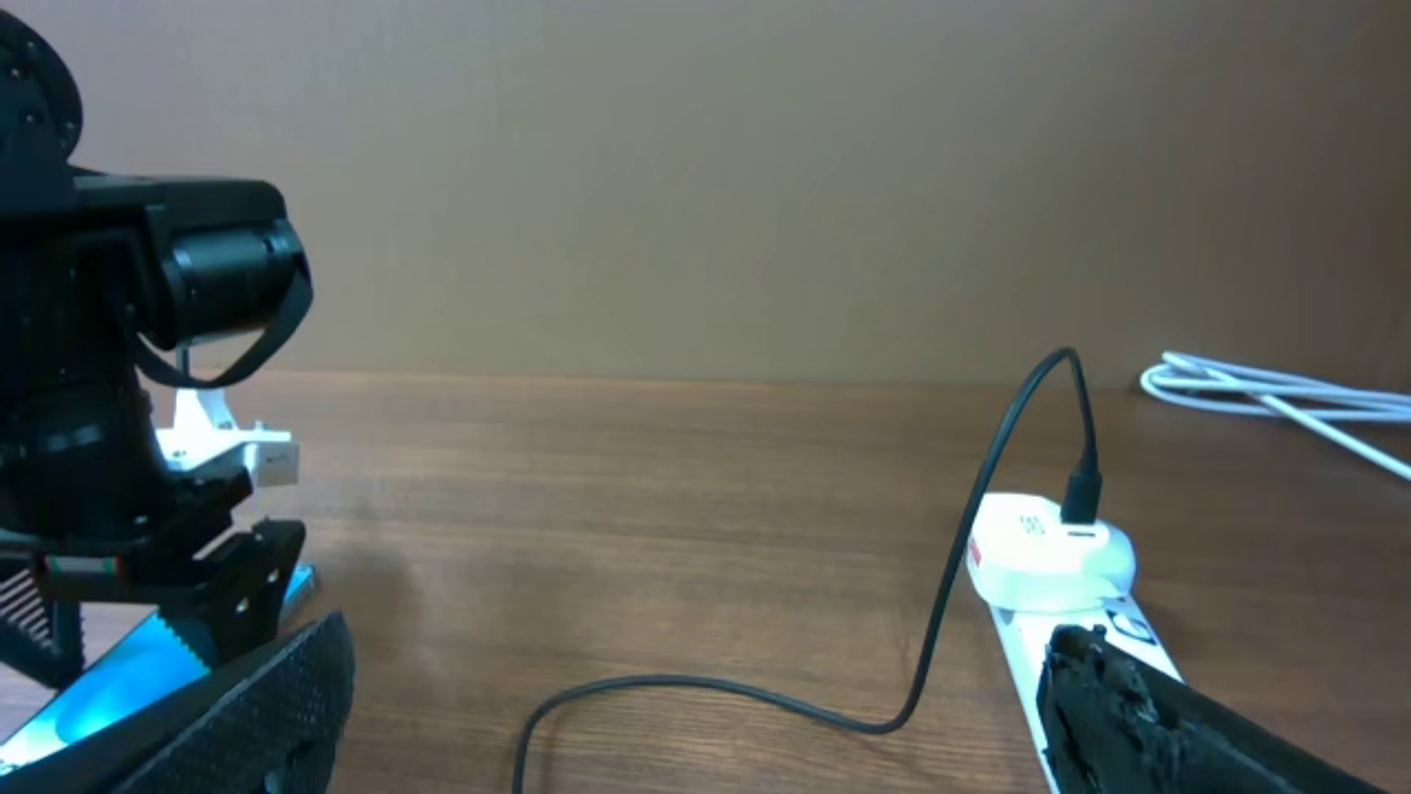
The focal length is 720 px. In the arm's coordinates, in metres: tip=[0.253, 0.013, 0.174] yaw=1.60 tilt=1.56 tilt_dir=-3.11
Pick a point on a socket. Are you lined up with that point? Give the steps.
Socket: at (1059, 559)
Where the gripper would land if lowered straight down: below the image
Error right in the image ~ 0.160 m
Error up in the image ~ 0.191 m
Image right, in the arm's axes = (cos(yaw), sin(yaw)) = (cos(1.60), sin(1.60)) = (-0.029, 1.000)
Image up, in the arm's axes = (-sin(yaw), cos(yaw)) = (-1.000, -0.029)
Move = error right * image right + error up * image up = 0.160 * (-0.029, 1.000) + 0.191 * (-1.000, -0.029) = (-0.196, 0.154) m
Goal = tip + move = (0.253, 0.013) + (-0.196, 0.154) = (0.057, 0.167) m
Length of the move = sqrt((-0.196)**2 + 0.154**2) = 0.249 m
Lined up (within 0.02 m)? 0.249 >= 0.02, so no
